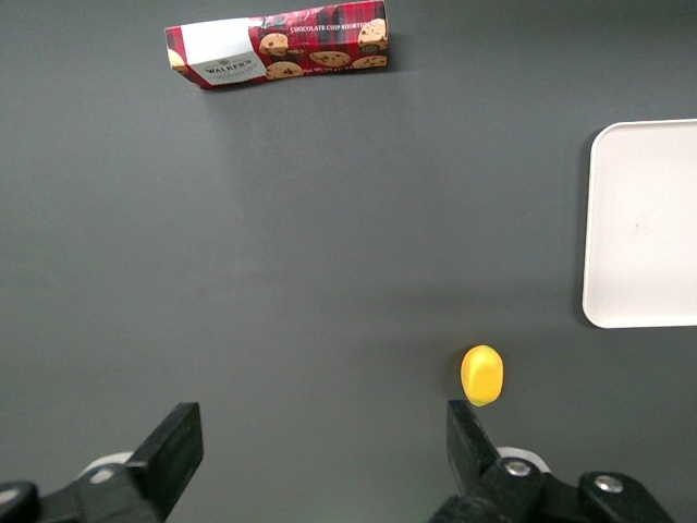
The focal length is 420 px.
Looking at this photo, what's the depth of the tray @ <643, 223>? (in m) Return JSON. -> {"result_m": 0.543}
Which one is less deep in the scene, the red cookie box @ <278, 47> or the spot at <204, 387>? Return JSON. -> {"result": "red cookie box @ <278, 47>"}
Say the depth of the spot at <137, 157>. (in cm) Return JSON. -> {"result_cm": 55.0}
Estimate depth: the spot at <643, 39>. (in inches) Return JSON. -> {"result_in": 20.0}
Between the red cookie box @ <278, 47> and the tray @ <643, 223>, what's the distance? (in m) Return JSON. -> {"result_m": 0.498}
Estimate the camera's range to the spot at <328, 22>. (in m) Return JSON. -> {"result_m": 0.437}
